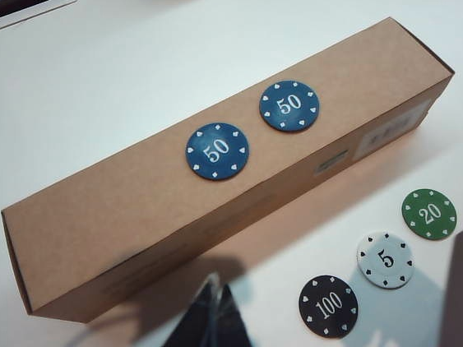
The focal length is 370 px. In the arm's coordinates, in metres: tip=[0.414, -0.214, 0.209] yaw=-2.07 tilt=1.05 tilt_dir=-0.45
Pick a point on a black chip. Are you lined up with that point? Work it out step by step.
Black chip: at (329, 307)
Where the gripper would land if it went straight down: (253, 346)
Error right in the image ~ 0.051 m
Error up in the image ~ 0.024 m
Image right, in the arm's axes = (cos(yaw), sin(yaw)) = (cos(-2.07), sin(-2.07)) = (-0.479, -0.878)
Image up, in the arm's axes = (-sin(yaw), cos(yaw)) = (0.878, -0.479)
Move = error right * image right + error up * image up = 0.051 * (-0.479, -0.878) + 0.024 * (0.878, -0.479) = (-0.003, -0.056) m
Target = tip + move = (0.414, -0.214) + (-0.003, -0.056) = (0.411, -0.270) m
Length of the move = sqrt((-0.003)**2 + (-0.056)**2) = 0.056 m
Lined up (within 0.02 m)? 0.056 >= 0.02, so no
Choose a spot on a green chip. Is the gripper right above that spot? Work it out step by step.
Green chip: at (429, 213)
Where the gripper would land if it went straight down: (253, 346)
Error right in the image ~ 0.129 m
Error up in the image ~ 0.090 m
Image right, in the arm's axes = (cos(yaw), sin(yaw)) = (cos(-2.07), sin(-2.07)) = (-0.479, -0.878)
Image up, in the arm's axes = (-sin(yaw), cos(yaw)) = (0.878, -0.479)
Move = error right * image right + error up * image up = 0.129 * (-0.479, -0.878) + 0.090 * (0.878, -0.479) = (0.017, -0.156) m
Target = tip + move = (0.414, -0.214) + (0.017, -0.156) = (0.431, -0.370) m
Length of the move = sqrt(0.017**2 + (-0.156)**2) = 0.157 m
Lined up (within 0.02 m)? 0.157 >= 0.02, so no
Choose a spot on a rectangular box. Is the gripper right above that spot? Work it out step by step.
Rectangular box: at (102, 232)
Where the gripper would land if it went straight down: (253, 346)
Error right in the image ~ -0.080 m
Error up in the image ~ 0.051 m
Image right, in the arm's axes = (cos(yaw), sin(yaw)) = (cos(-2.07), sin(-2.07)) = (-0.479, -0.878)
Image up, in the arm's axes = (-sin(yaw), cos(yaw)) = (0.878, -0.479)
Move = error right * image right + error up * image up = -0.080 * (-0.479, -0.878) + 0.051 * (0.878, -0.479) = (0.083, 0.046) m
Target = tip + move = (0.414, -0.214) + (0.083, 0.046) = (0.497, -0.168) m
Length of the move = sqrt(0.083**2 + 0.046**2) = 0.095 m
Lined up (within 0.02 m)? 0.095 >= 0.02, so no
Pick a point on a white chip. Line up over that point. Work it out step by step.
White chip: at (386, 264)
Where the gripper would land if it went straight down: (253, 346)
Error right in the image ~ 0.092 m
Error up in the image ~ 0.053 m
Image right, in the arm's axes = (cos(yaw), sin(yaw)) = (cos(-2.07), sin(-2.07)) = (-0.479, -0.878)
Image up, in the arm's axes = (-sin(yaw), cos(yaw)) = (0.878, -0.479)
Move = error right * image right + error up * image up = 0.092 * (-0.479, -0.878) + 0.053 * (0.878, -0.479) = (0.002, -0.106) m
Target = tip + move = (0.414, -0.214) + (0.002, -0.106) = (0.416, -0.320) m
Length of the move = sqrt(0.002**2 + (-0.106)**2) = 0.106 m
Lined up to begin with (within 0.02 m)? 0.106 >= 0.02, so no
